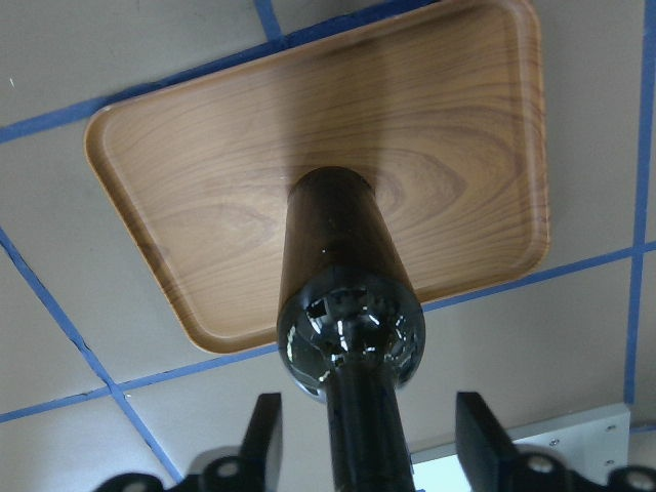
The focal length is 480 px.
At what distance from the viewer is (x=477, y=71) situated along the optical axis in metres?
0.32

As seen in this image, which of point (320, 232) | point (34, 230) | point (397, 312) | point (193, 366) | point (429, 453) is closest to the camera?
point (397, 312)

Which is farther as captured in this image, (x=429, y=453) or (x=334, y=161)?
(x=429, y=453)

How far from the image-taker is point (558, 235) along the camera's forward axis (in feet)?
1.28

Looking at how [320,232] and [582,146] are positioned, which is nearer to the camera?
[320,232]

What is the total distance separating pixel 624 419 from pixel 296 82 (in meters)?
0.47

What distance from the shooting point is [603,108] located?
1.115 ft

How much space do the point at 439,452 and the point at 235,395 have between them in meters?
0.23

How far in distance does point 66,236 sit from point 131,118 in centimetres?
11.0

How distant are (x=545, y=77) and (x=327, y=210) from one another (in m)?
0.19

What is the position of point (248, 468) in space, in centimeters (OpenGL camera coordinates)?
(-2.0, -5.1, -10.9)

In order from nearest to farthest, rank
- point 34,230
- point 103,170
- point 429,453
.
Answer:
point 103,170
point 34,230
point 429,453

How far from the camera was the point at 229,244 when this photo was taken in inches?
14.66

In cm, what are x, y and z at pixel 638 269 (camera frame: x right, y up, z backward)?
(26.3, -2.0, -41.5)

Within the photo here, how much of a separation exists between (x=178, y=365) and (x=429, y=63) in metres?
0.33

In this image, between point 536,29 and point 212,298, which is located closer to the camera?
point 536,29

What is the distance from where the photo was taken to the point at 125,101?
30.7 cm

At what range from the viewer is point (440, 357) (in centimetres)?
45.1

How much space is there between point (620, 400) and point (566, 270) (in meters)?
0.20

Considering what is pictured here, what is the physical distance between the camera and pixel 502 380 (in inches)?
18.63

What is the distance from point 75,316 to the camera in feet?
1.30

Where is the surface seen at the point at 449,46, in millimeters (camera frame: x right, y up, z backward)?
(74, 129, -310)

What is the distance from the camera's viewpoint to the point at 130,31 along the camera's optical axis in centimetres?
29.4
